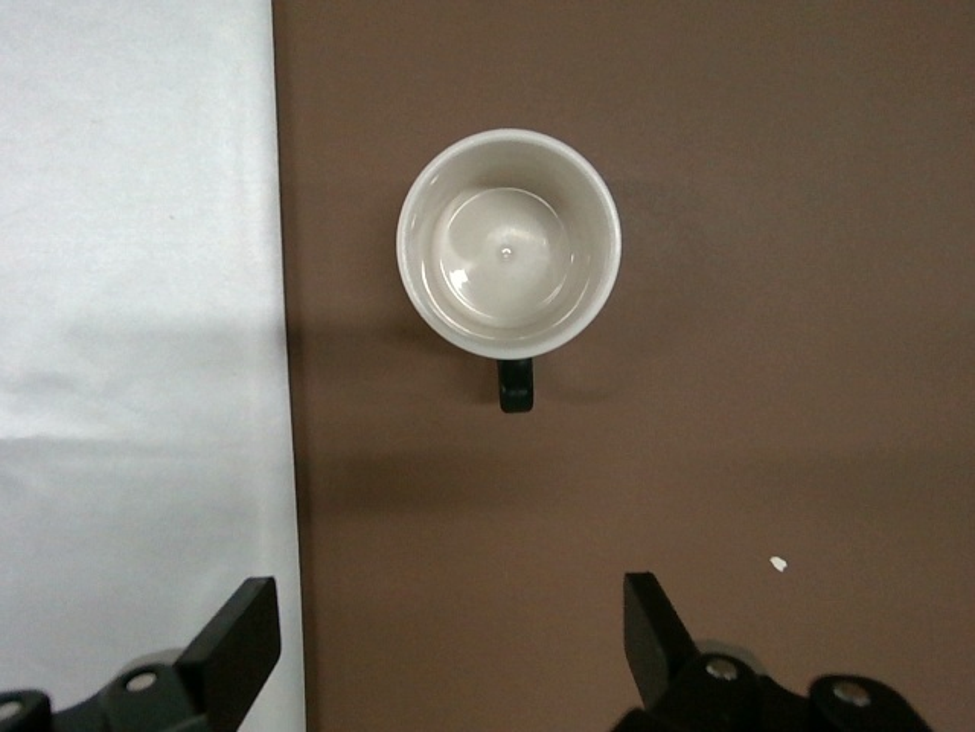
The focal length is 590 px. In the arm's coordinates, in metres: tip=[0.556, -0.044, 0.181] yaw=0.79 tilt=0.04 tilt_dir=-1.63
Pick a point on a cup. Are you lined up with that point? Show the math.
Cup: pixel (509, 244)
Spot straight below the gripper: (478, 426)
Gap right in the picture ≈ 0.019 m
Gap up in the picture ≈ 0.103 m
Picture right, in the arm's axes = (cos(yaw), sin(yaw)) = (cos(0.79), sin(0.79)) = (0.704, 0.710)
Picture up, in the arm's axes = (-sin(yaw), cos(yaw)) = (-0.710, 0.704)
Move = gap right × picture right + gap up × picture up = 0.019 × (0.704, 0.710) + 0.103 × (-0.710, 0.704) = (-0.060, 0.086) m
Target = tip + move = (0.556, -0.044) + (-0.060, 0.086) = (0.496, 0.042) m
Distance to move = √((-0.060)² + 0.086²) = 0.105 m
Lined up (within 0.02 m)? 0.105 ≥ 0.02, so no
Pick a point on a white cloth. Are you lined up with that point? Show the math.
White cloth: pixel (147, 471)
Spot straight below the gripper: (478, 426)
Gap right in the picture ≈ -0.200 m
Gap up in the picture ≈ -0.028 m
Picture right, in the arm's axes = (cos(yaw), sin(yaw)) = (cos(0.79), sin(0.79)) = (0.704, 0.710)
Picture up, in the arm's axes = (-sin(yaw), cos(yaw)) = (-0.710, 0.704)
Move = gap right × picture right + gap up × picture up = -0.200 × (0.704, 0.710) + (-0.028) × (-0.710, 0.704) = (-0.121, -0.162) m
Target = tip + move = (0.556, -0.044) + (-0.121, -0.162) = (0.435, -0.206) m
Distance to move = √((-0.121)² + (-0.162)²) = 0.202 m
Lined up (within 0.02 m)? 0.202 ≥ 0.02, so no
